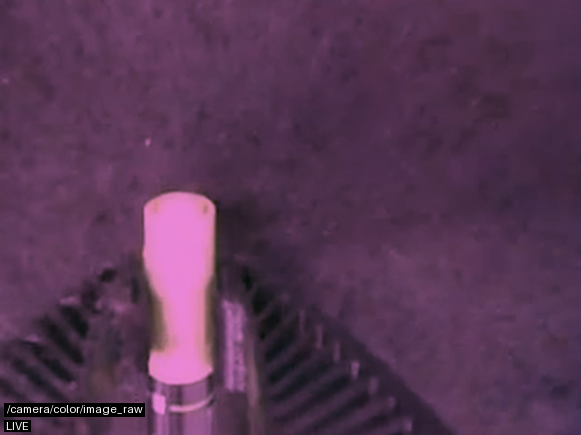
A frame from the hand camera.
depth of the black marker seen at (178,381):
13.0 cm
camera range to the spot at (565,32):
11.9 cm
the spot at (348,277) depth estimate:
13.9 cm
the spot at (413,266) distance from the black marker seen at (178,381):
4.2 cm
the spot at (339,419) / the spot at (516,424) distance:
6.6 cm
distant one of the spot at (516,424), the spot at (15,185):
The spot at (516,424)
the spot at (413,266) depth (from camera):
13.8 cm
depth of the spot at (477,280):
13.9 cm
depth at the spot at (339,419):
10.0 cm
